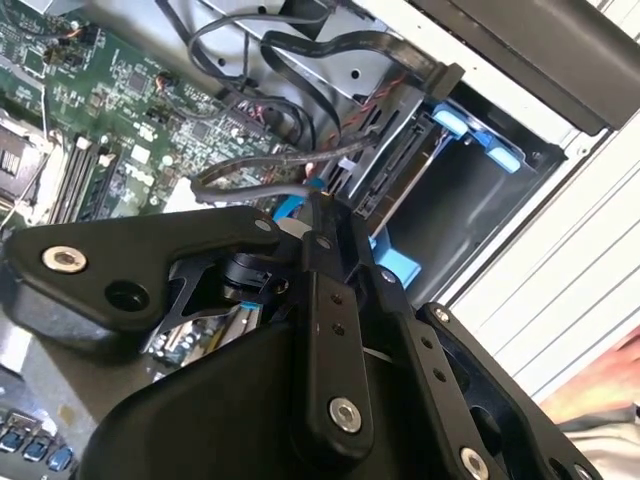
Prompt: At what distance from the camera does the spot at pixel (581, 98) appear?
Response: Approx. 16.0 centimetres

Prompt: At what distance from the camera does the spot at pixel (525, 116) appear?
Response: Approx. 16.6 centimetres

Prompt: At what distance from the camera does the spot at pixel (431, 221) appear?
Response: Approx. 26.8 centimetres

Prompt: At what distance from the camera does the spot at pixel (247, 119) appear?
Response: Approx. 31.6 centimetres

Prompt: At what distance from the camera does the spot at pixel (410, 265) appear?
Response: Approx. 21.4 centimetres

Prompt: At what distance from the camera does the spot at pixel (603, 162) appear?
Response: Approx. 32.8 centimetres

